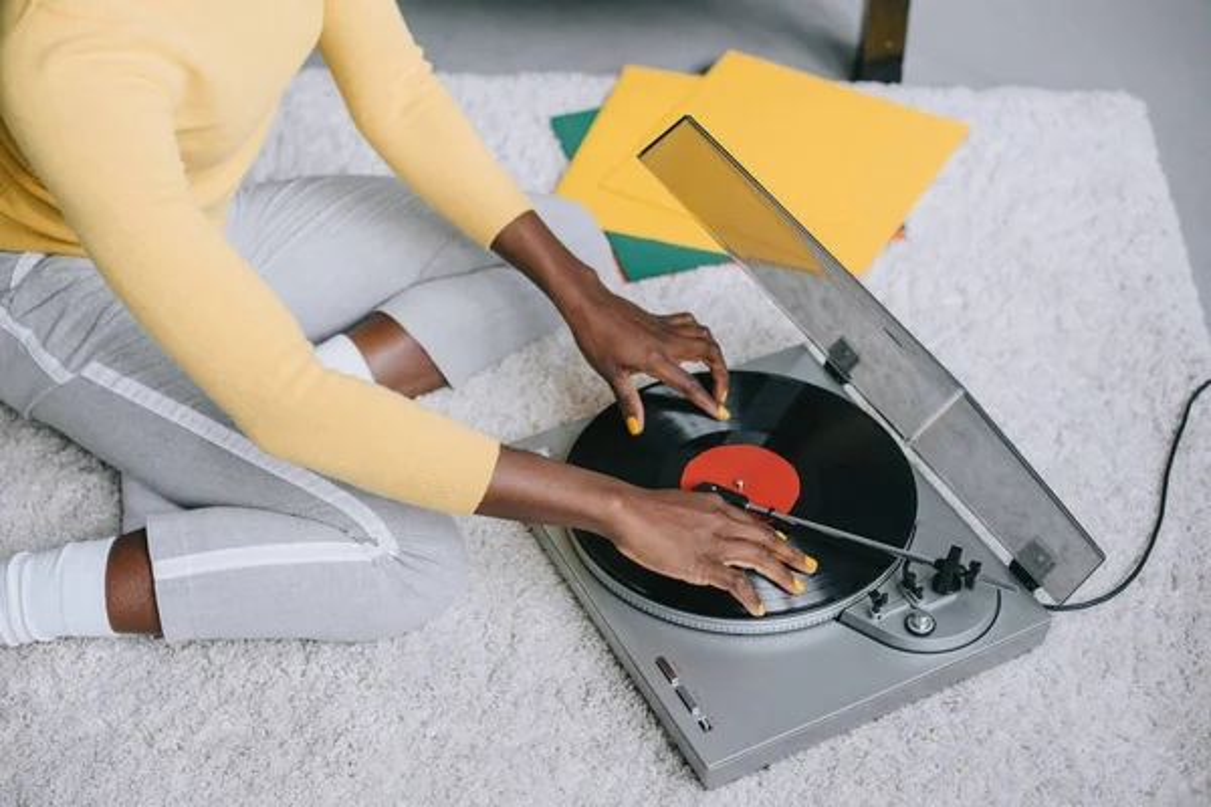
How long is the turntable lid in reality, in m?
Answer: 0.49
Ignore everything else; how wide is the record player, in m?
Answer: 0.40
Give me the width of the vinyl record, please. Report lengths in m.
Answer: 0.30
Based on this photo, what's the distance between the vinyl record at column 774, row 473 and the record player at column 836, row 481, in m?
Answer: 0.05
Measure longest side of the red record label. Report lengths in m.
Answer: 0.09
If I'm looking through this camera, how far away is the turntable lid, in m?
Answer: 1.69
